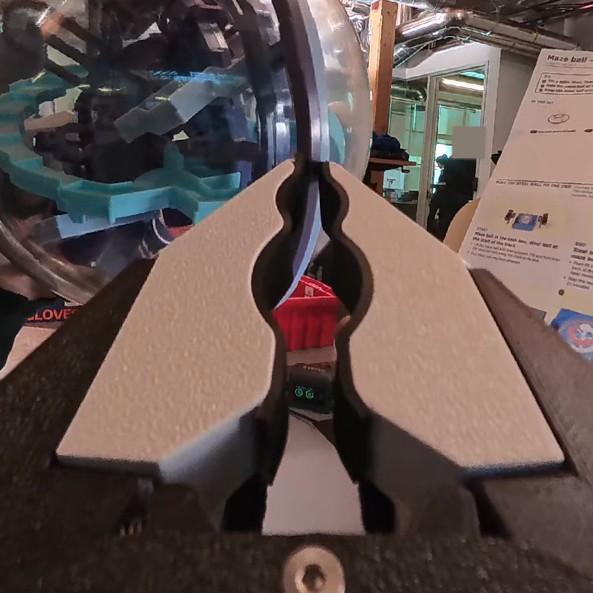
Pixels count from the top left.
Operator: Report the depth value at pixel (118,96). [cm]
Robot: Roughly 15.4 centimetres
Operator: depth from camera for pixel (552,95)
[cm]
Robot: Roughly 63.1 centimetres
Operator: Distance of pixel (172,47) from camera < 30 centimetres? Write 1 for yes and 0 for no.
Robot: 1
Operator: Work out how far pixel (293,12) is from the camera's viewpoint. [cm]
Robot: Roughly 13.0 centimetres
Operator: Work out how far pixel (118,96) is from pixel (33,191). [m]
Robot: Roughly 0.040 metres
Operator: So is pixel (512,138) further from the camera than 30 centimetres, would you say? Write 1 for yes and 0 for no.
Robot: 1
